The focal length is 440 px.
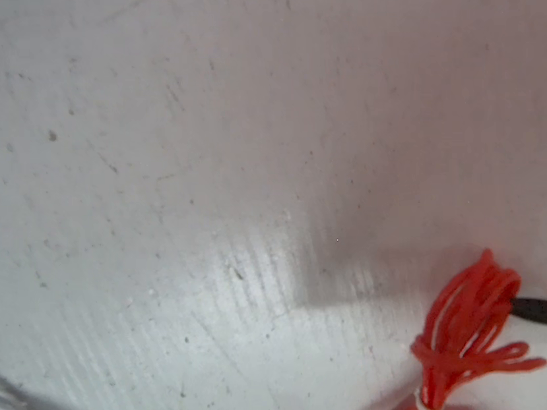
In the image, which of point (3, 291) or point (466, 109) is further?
point (3, 291)

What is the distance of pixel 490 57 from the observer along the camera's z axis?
9.4 cm

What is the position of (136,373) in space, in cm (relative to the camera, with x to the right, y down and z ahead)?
(-4.0, 4.9, 15.2)

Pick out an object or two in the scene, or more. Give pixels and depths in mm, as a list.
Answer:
- counter (245, 45): 110 mm

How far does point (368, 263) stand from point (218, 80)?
0.191 feet

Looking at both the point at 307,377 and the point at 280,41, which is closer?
the point at 280,41

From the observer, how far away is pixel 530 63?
0.09 m

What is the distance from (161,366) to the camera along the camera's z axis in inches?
5.85

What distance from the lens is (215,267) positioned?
13.2 centimetres

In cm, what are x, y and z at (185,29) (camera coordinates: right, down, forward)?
(-1.9, -3.9, 11.3)

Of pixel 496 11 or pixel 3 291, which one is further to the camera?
pixel 3 291

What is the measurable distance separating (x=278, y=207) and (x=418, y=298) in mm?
45

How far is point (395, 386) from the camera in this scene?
0.13m

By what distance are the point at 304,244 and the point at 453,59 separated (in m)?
0.06

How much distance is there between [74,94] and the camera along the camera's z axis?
0.13 meters

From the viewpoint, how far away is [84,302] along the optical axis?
148 millimetres

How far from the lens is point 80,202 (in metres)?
0.14

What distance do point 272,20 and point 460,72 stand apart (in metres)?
0.05
